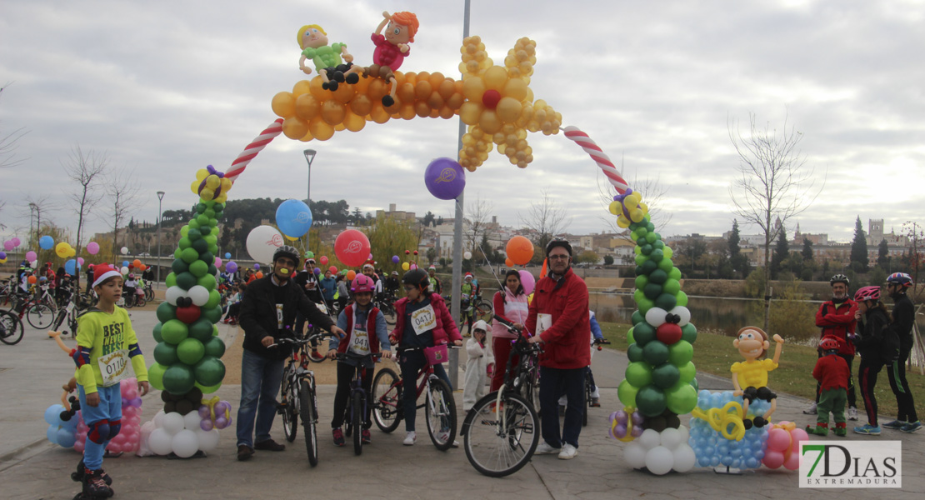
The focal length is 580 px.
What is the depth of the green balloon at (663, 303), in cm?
548.0
